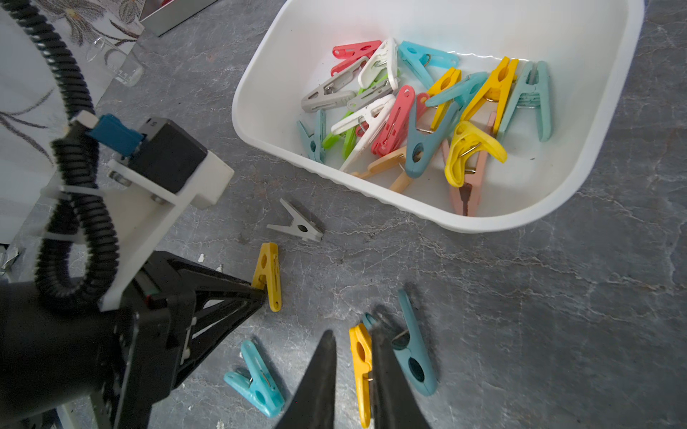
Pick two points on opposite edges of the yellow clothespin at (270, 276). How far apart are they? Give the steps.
Actual size ≈ 2.3 cm
Edge pixels: (253, 278), (280, 276)
Apparent size = √((280 − 253)² + (278 − 276)²) = 27 px
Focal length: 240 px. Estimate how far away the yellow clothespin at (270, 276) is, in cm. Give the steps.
Distance from the camera = focal length × actual size ÷ apparent size = 240 × 2.3 ÷ 27 = 20.4 cm
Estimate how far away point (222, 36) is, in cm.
37.9
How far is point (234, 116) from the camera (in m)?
0.201
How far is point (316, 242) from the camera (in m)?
0.216
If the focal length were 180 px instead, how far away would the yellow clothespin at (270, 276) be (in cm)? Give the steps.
Distance from the camera = focal length × actual size ÷ apparent size = 180 × 2.3 ÷ 27 = 15.3 cm
